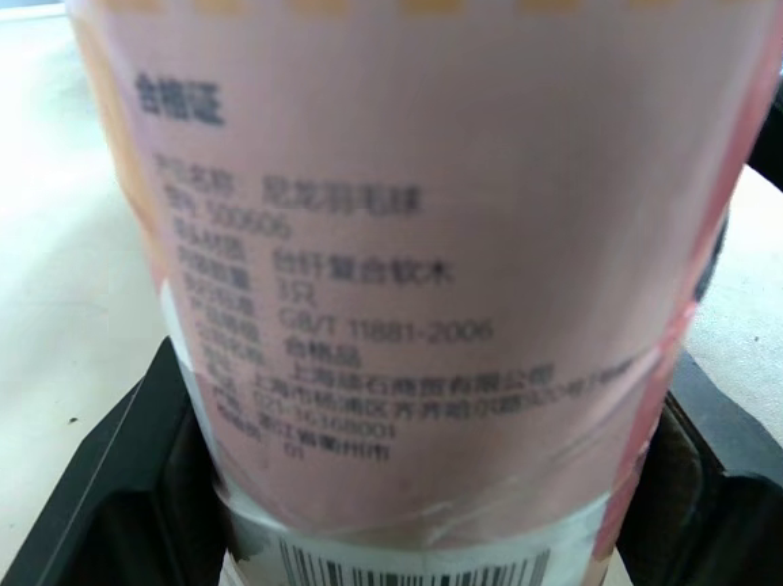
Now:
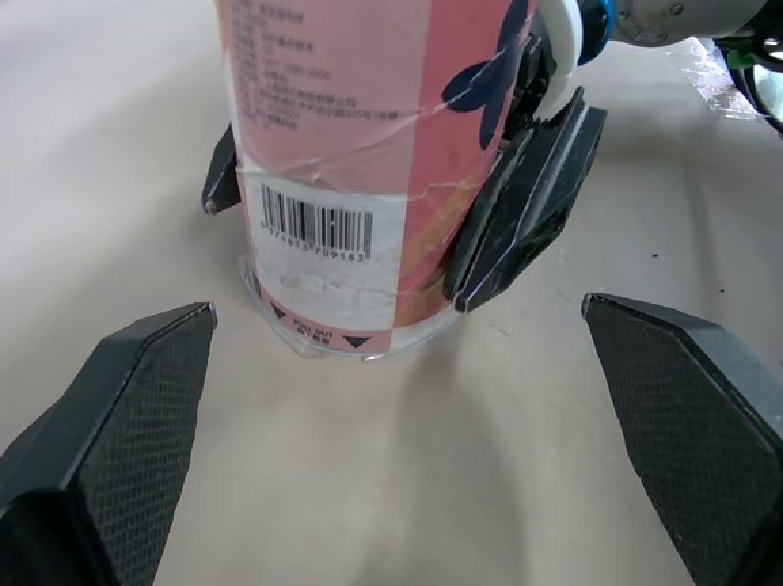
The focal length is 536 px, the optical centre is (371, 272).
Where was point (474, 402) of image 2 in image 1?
out of view
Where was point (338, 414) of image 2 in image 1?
out of view
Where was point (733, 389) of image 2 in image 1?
on the gripper
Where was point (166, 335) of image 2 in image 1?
on the gripper
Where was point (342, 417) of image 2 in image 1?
out of view
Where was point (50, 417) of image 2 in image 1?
on the gripper
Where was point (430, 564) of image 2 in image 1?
out of view
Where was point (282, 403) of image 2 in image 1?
out of view
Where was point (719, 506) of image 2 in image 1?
on the gripper
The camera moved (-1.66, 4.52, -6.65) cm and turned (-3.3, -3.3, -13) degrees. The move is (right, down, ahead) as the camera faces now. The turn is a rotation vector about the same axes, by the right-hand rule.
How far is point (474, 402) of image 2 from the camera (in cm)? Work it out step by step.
In image 1: out of view, so can't triangulate
Estimated depth ~ 13.0 cm
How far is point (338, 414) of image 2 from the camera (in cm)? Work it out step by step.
In image 1: out of view, so can't triangulate
Estimated depth ~ 12.6 cm
